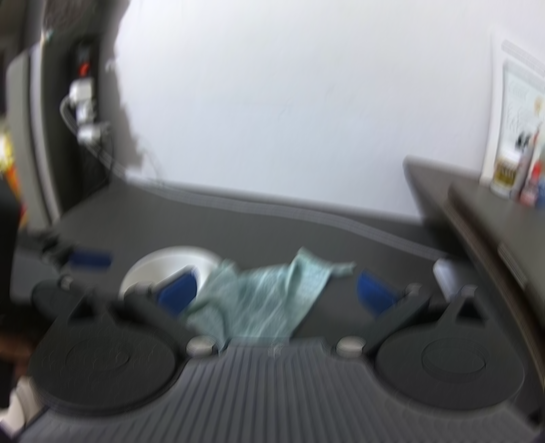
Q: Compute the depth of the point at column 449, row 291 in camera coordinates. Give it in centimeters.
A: 27.4
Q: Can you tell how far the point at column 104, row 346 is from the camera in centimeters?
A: 5.0
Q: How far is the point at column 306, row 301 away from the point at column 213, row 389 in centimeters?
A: 24.4
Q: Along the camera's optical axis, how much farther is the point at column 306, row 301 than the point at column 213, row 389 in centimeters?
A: 23.4
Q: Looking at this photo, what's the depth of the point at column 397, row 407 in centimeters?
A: 3.7
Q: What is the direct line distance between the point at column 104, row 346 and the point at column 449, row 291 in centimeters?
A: 36.0
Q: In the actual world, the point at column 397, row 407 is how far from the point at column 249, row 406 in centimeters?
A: 3.0
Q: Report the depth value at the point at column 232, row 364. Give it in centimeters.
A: 5.3
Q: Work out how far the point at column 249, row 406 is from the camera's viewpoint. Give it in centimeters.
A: 4.0
